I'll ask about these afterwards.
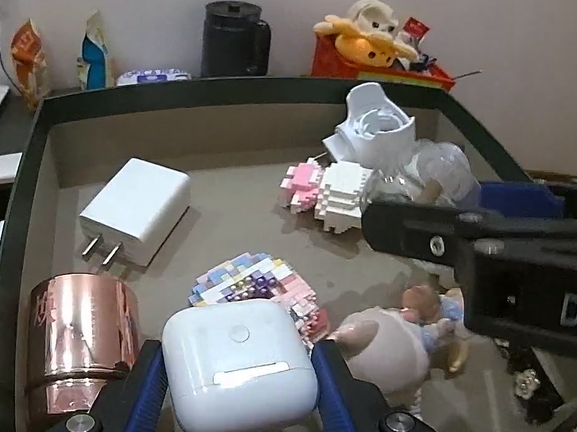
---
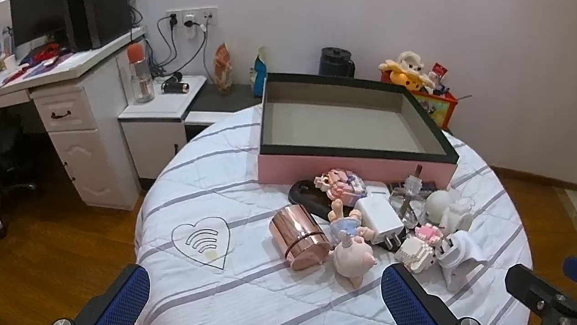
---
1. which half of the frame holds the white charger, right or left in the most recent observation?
right
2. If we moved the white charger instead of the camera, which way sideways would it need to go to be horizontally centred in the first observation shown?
right
